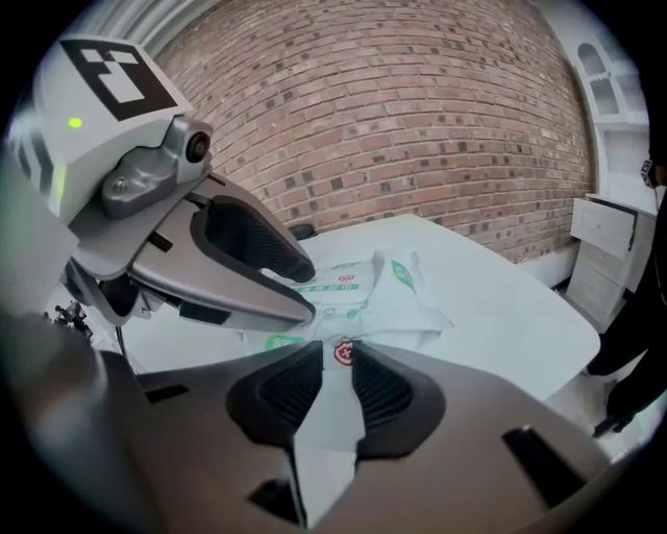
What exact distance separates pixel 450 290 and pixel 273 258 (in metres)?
0.17

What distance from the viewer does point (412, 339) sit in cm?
9.5

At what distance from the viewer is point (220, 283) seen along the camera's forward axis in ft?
0.20

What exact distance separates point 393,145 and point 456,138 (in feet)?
0.91

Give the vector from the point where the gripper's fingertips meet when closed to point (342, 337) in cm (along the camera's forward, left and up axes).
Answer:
(-0.6, -1.0, 0.5)

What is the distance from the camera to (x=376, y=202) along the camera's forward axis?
0.58 m

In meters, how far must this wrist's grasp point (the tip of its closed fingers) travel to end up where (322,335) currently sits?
0.006

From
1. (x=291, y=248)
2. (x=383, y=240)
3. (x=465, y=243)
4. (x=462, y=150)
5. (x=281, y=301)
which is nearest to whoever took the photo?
(x=281, y=301)

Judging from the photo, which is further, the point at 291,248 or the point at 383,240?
the point at 383,240

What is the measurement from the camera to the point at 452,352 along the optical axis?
8.9 centimetres

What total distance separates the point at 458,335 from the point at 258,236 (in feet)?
0.56

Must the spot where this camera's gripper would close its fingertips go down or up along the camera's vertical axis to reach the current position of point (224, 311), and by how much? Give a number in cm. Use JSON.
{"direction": "up", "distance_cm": 3.2}

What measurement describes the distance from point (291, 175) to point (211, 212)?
0.58m

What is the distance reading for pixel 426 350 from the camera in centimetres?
9.7

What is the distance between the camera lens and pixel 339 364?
0.10 m

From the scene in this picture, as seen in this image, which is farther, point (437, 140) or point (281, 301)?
point (437, 140)

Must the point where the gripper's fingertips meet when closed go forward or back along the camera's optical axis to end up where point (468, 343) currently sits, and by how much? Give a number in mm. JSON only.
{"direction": "back", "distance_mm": 18}

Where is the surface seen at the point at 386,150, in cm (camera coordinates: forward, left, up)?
(49.1, -17.6, 42.3)

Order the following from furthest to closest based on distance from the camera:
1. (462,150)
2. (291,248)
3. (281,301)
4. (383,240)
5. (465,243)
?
(462,150) > (383,240) > (465,243) > (291,248) > (281,301)

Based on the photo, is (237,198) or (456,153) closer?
(237,198)

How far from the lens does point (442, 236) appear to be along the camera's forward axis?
0.28 meters

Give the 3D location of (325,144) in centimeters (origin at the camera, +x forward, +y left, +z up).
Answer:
(49.8, 4.6, 44.9)

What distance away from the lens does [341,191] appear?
0.57m

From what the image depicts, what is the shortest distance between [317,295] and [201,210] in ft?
0.32

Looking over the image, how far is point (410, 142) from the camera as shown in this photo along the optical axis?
467mm

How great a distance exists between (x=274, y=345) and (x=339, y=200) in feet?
1.88

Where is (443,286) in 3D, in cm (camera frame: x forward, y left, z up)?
(15.4, -11.6, -2.2)
